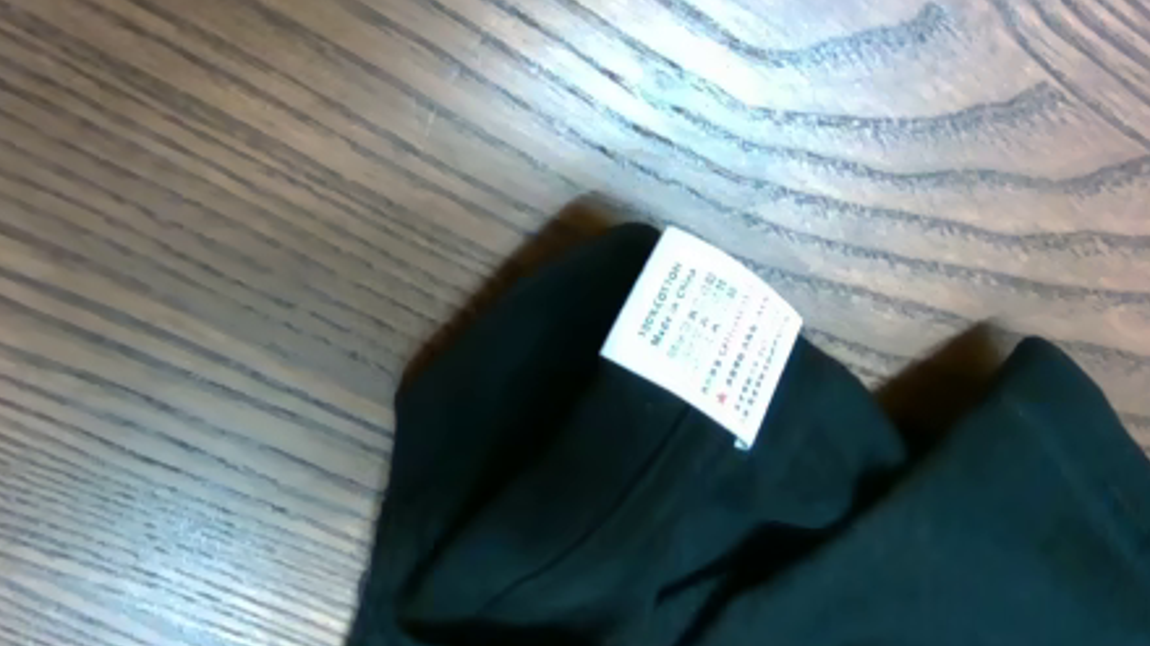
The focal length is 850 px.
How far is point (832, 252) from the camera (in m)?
0.181
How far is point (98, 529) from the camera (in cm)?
19.0
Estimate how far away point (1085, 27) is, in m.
0.168
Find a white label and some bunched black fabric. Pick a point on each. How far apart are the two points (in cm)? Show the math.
White label: at (704, 336), depth ≈ 16.8 cm
Bunched black fabric: at (780, 626), depth ≈ 20.1 cm
Gap across the image ≈ 7.0 cm
Depth gap = 20.1 - 16.8 = 3.3 cm
Distance = √(gap across the image² + depth gap²) = √(7.0² + 3.3²) = 7.7 cm
